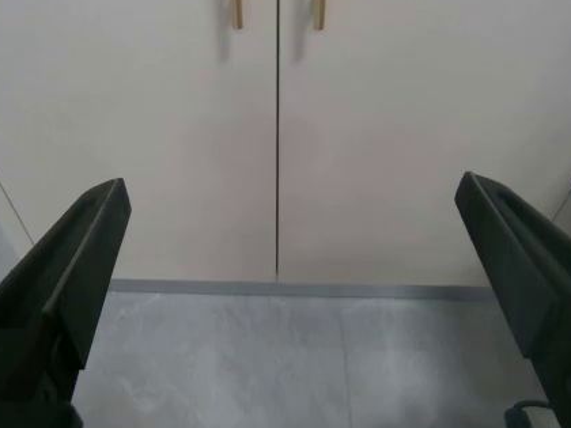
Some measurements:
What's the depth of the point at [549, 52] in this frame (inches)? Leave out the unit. 19.7
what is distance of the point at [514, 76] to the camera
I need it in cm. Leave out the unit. 52.2
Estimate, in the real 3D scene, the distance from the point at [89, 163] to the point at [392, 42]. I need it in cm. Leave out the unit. 42.3
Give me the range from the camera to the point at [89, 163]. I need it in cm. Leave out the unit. 60.6
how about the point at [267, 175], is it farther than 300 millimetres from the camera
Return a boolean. true
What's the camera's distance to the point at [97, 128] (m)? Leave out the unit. 0.564
